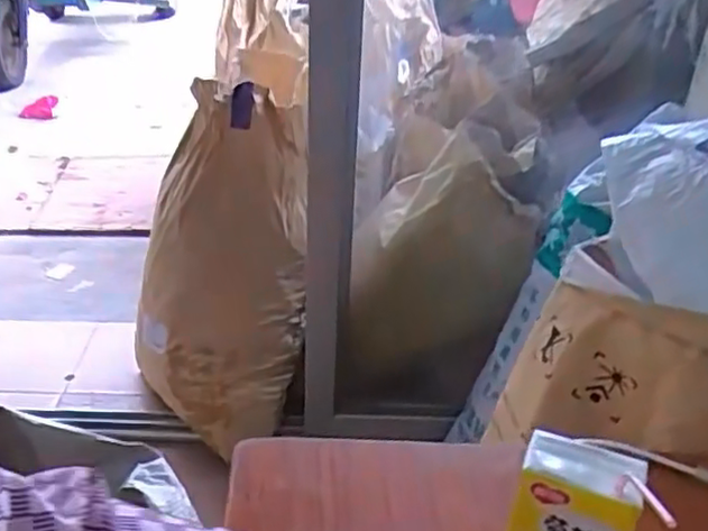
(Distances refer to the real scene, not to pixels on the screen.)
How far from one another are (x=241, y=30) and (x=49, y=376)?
161.9 cm

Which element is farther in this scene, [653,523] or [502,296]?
[502,296]

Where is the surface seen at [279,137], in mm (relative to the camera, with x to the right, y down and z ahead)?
(-132, -221, 1289)

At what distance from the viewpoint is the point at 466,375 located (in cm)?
150.2

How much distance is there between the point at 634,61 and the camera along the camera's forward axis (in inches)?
64.52

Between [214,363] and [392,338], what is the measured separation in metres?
0.373

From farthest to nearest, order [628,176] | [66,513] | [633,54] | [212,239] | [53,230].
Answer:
1. [53,230]
2. [633,54]
3. [212,239]
4. [628,176]
5. [66,513]

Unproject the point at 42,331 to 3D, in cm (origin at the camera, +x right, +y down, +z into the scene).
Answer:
(-77.3, 16.3, 173.7)

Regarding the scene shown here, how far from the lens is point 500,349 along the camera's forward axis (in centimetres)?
121.3

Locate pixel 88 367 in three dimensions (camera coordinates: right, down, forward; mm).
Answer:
(-630, 241, 1669)

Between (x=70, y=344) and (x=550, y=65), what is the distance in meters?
1.288

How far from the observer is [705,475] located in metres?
0.572

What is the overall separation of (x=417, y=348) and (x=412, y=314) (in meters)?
0.080

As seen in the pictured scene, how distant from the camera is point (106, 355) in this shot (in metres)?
1.691

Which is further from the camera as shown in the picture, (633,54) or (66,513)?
(633,54)

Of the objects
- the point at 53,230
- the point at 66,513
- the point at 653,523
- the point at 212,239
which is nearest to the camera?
the point at 66,513

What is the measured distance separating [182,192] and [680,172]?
2.836 feet

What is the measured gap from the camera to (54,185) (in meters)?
2.432

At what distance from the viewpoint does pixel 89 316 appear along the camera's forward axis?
178.2 cm

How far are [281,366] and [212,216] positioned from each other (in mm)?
312

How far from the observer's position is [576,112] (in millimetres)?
1852

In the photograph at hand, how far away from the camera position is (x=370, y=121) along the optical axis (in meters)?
1.459

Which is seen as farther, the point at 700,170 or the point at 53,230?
the point at 53,230
